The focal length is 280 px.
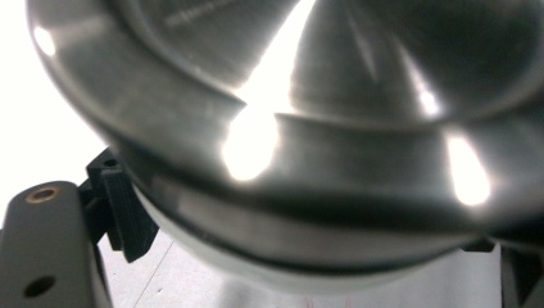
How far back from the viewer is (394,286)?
17.2 centimetres

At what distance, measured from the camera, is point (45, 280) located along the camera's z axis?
49 millimetres

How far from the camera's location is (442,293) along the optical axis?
0.562 feet

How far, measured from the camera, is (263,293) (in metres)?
0.167

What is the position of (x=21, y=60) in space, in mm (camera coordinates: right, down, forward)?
(-225, -84, 248)

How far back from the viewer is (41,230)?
5.8 centimetres

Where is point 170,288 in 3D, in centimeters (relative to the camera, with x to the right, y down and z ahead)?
(-6.1, 8.0, 16.5)

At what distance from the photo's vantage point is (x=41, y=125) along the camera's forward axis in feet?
0.711

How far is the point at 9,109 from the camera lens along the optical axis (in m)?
0.222

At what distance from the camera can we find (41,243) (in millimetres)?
55

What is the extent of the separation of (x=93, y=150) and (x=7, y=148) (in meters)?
0.062

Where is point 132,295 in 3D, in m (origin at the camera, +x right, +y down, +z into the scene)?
(-0.082, 0.083, 0.162)

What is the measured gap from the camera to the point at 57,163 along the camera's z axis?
0.201m

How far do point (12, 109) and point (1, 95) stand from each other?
0.78 inches
